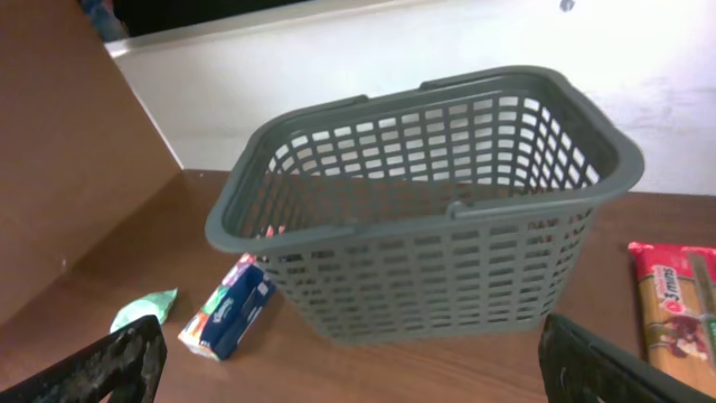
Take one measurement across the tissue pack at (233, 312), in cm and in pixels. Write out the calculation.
Real size ≈ 8.3 cm
Opposite edges: (211, 295), (250, 325)
Apparent size = √((250 − 211)² + (325 − 295)²) = 49 px
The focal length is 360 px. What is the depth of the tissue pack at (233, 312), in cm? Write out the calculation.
Depth = focal length × real size / apparent size = 360 × 8.3 / 49 = 61.0 cm
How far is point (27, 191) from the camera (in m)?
0.81
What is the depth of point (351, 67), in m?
0.71
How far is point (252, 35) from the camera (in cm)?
75.2
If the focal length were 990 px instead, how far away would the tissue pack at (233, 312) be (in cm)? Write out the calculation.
Depth = focal length × real size / apparent size = 990 × 8.3 / 49 = 167.7 cm
